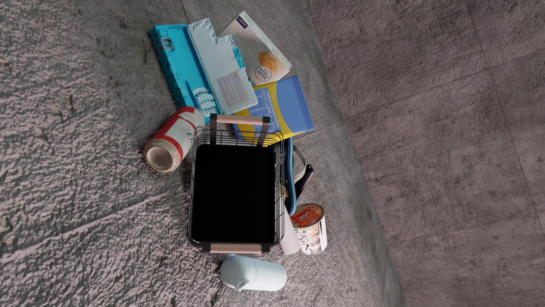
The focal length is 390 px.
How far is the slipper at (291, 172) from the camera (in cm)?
122.9
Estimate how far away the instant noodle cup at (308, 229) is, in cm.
122.5
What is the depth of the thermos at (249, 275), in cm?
85.8
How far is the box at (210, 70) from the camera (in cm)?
87.8
